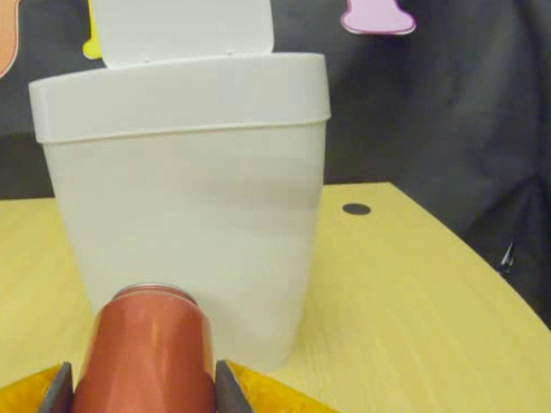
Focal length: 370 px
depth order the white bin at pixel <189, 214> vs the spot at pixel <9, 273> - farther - The spot at pixel <9, 273>
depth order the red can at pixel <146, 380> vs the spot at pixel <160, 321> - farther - The spot at pixel <160, 321>
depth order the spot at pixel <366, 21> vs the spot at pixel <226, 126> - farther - The spot at pixel <366, 21>
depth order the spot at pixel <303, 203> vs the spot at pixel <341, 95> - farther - The spot at pixel <341, 95>
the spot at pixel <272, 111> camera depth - 7.8 in
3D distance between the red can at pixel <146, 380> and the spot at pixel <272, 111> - 6.5 in
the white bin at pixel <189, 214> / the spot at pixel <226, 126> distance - 2.6 in
